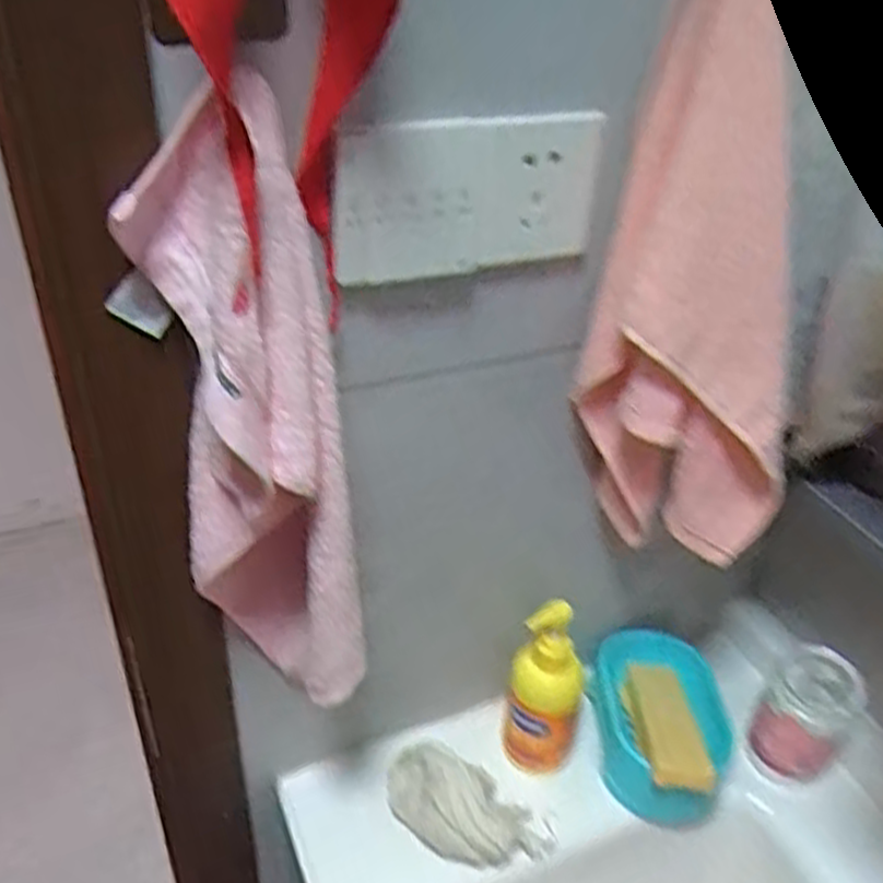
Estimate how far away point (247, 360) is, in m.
0.459
